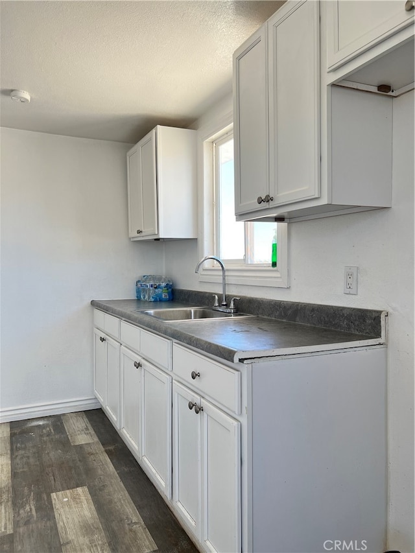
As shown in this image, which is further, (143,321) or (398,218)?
(143,321)

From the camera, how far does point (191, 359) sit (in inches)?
66.4

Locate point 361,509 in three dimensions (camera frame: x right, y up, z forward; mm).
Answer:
(554, -839, 1505)

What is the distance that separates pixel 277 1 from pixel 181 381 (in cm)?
165

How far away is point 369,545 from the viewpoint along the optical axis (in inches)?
60.1

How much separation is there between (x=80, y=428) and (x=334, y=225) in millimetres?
2370

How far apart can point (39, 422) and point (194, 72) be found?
2.70m

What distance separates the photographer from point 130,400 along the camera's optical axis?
2.49 metres

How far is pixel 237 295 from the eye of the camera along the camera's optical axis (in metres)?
2.56

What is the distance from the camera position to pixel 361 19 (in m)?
1.24

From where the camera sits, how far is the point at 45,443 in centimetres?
282

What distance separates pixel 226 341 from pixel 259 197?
0.66m

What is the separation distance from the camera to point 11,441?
286 cm

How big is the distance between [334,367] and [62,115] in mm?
2541

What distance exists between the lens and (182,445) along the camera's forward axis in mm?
1774

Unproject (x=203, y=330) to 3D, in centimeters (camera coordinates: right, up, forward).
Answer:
(-2, -23, 178)

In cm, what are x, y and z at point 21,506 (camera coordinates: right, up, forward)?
(-92, -114, 207)

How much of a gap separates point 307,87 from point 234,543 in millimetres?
1545

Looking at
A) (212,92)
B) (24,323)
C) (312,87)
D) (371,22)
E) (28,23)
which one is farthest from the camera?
(24,323)

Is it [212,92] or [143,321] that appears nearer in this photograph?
[143,321]

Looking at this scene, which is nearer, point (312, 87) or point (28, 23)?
point (312, 87)

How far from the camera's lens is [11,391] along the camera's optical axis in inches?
127

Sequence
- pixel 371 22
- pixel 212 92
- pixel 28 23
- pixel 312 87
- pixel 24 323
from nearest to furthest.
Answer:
1. pixel 371 22
2. pixel 312 87
3. pixel 28 23
4. pixel 212 92
5. pixel 24 323
